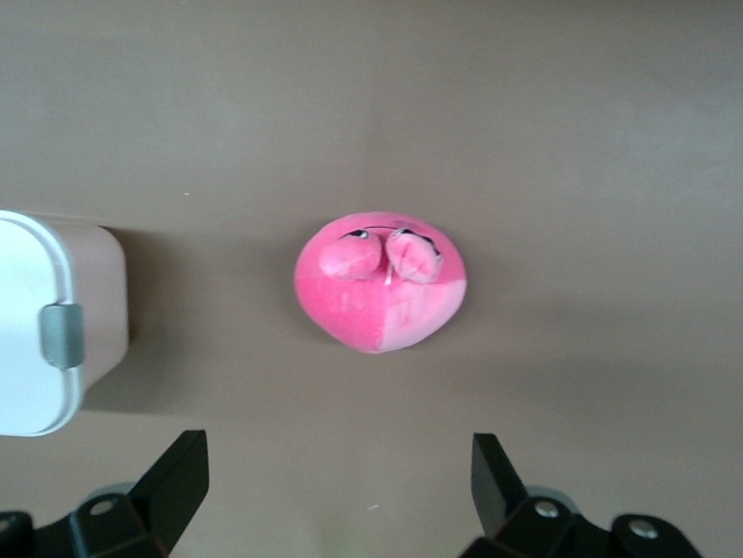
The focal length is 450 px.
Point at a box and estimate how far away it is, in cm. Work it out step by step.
Position in the image: (63, 273)
Endpoints: (63, 224), (63, 424)
Apparent size = 424 − 224 = 200 px
Actual size ≈ 20.9 cm
Distance = focal length × actual size ÷ apparent size = 450 × 20.9 ÷ 200 = 47.0 cm
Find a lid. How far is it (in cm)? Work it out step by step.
Position in the image: (40, 313)
Endpoints: (41, 223), (41, 434)
Apparent size = 434 − 223 = 211 px
Actual size ≈ 21.7 cm
Distance = focal length × actual size ÷ apparent size = 450 × 21.7 ÷ 211 = 46.3 cm
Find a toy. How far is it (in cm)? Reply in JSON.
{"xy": [380, 278], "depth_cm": 43.2}
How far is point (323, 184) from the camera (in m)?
0.548
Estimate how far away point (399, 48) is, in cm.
51.4
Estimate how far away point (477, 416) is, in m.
0.595
